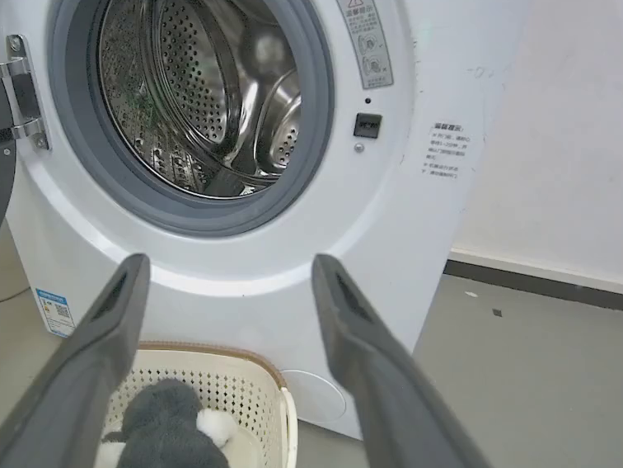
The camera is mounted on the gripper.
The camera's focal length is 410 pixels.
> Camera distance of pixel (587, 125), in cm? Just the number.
80.2
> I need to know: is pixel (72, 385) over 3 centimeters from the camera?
Yes.
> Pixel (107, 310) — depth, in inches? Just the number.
3.3
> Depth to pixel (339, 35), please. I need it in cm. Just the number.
35.7
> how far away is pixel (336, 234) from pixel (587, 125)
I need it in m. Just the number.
0.599
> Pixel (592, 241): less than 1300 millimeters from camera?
Yes.
